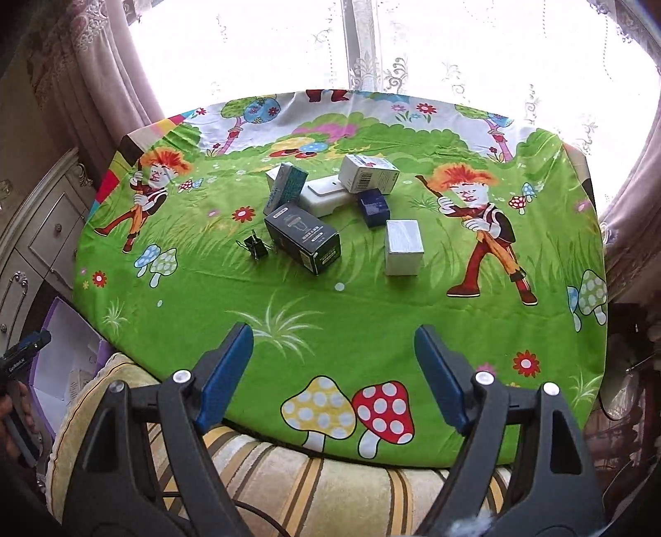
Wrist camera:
Q: Give me the range from the camera to the green cartoon tablecloth seen at <330, 305>. Give it in centimetres.
A: 25
Q: Tell me the distance between the camera and pixel <165, 74>. Give it in centimetres.
A: 51
Q: Give me the depth of pixel <283, 408>. Give it in centimetres.
A: 19
Q: Could you estimate how far the black carton is from the camera, in centimetres?
A: 25
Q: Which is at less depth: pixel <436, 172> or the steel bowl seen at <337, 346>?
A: No steel bowl visible.
